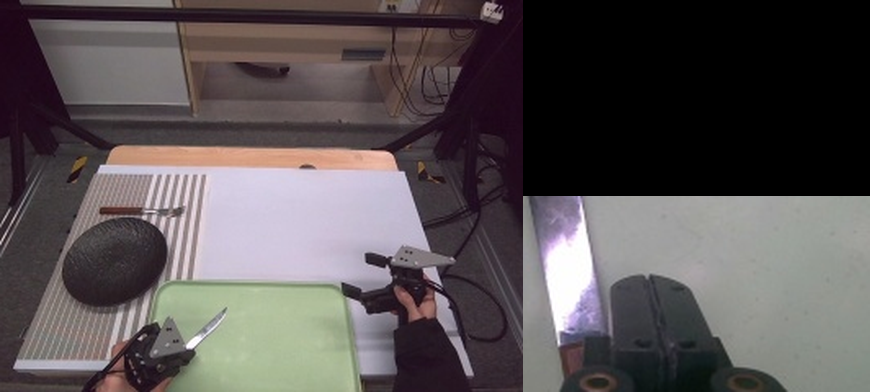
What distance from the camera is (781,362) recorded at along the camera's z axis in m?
0.124

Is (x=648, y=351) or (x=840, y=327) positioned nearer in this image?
(x=648, y=351)

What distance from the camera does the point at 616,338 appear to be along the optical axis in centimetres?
7.9

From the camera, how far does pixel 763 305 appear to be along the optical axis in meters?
0.128

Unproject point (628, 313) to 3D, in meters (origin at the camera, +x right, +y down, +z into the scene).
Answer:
(-0.014, 0.004, 0.087)

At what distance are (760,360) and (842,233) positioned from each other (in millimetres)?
45

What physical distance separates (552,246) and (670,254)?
1.32 inches

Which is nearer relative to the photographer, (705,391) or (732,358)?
(705,391)

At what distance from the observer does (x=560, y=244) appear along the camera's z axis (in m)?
0.120

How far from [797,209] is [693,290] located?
0.133 feet

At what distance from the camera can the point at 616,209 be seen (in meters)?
0.127

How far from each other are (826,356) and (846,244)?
3.4cm

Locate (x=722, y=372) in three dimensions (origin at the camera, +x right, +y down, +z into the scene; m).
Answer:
(0.004, 0.013, 0.076)

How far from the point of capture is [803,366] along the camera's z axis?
0.410 ft

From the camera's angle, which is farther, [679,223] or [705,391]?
[679,223]

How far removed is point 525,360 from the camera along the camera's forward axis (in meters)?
0.110

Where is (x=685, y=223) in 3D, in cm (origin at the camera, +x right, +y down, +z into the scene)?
(-0.4, -2.0, 13.0)

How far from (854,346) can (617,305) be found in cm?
7.0

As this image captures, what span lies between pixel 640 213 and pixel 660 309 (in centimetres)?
4.8

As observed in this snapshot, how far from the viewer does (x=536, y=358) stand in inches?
4.36

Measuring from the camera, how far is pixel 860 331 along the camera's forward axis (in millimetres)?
131
